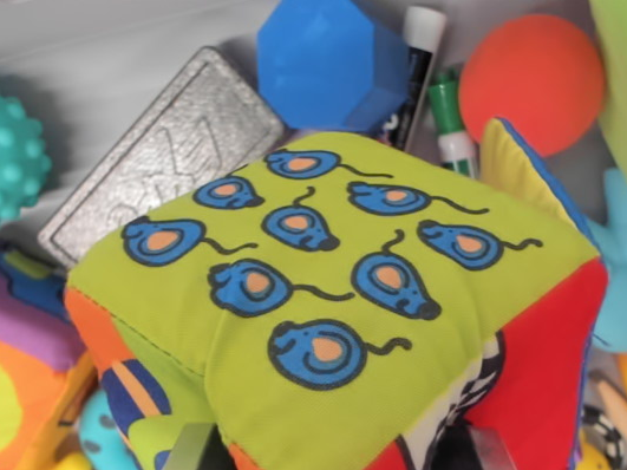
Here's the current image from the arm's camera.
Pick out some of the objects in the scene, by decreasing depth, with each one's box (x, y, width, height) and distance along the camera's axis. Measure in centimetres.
1. green and white marker: [427, 68, 51, 110]; 28.7 cm
2. silver metal tin: [38, 47, 247, 220]; 27.1 cm
3. red ball: [459, 14, 147, 142]; 23.8 cm

